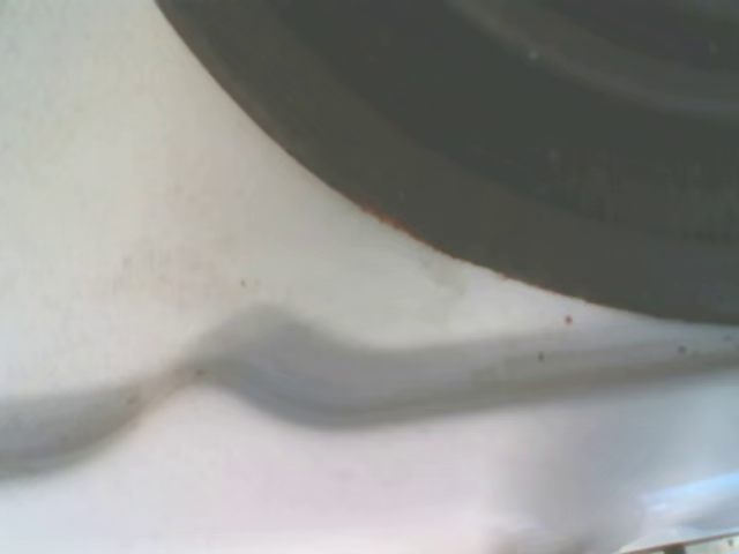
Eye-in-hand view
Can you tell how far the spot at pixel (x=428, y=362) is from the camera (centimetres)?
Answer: 12.1
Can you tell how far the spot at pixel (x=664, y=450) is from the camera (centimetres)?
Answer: 11.5
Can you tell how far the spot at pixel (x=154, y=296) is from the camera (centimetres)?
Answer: 11.5
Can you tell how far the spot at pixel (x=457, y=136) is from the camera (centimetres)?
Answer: 12.0
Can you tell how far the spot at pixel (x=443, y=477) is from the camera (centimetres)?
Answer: 11.0
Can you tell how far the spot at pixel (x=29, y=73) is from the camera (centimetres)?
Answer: 11.4
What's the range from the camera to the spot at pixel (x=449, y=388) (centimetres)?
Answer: 12.1
